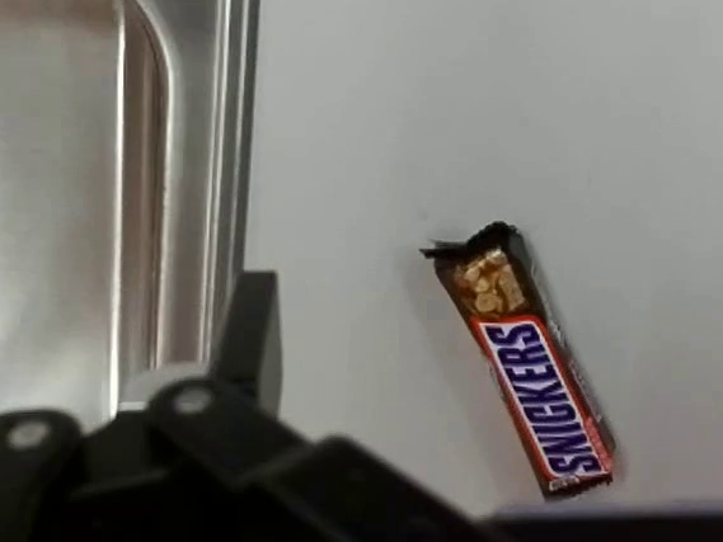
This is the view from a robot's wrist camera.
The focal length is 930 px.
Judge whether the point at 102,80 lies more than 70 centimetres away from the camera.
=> nope
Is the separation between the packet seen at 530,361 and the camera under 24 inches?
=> yep
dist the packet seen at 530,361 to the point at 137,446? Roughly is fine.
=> roughly 25 centimetres
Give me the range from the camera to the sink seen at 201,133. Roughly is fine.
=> roughly 34 centimetres
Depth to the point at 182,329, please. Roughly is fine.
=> roughly 37 centimetres
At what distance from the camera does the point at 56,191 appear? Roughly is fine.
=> roughly 41 centimetres
